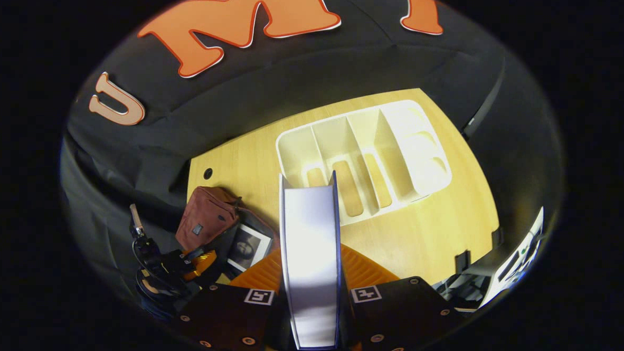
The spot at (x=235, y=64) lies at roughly 26.9 cm from the camera.
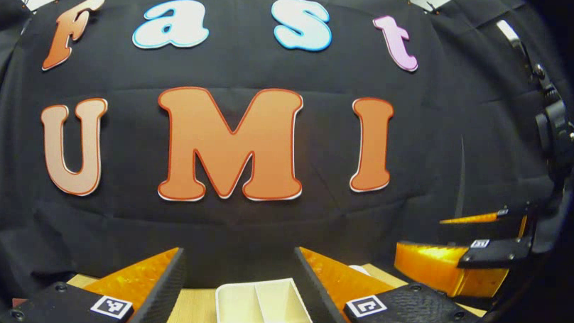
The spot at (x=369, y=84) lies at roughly 53.2 cm from the camera.
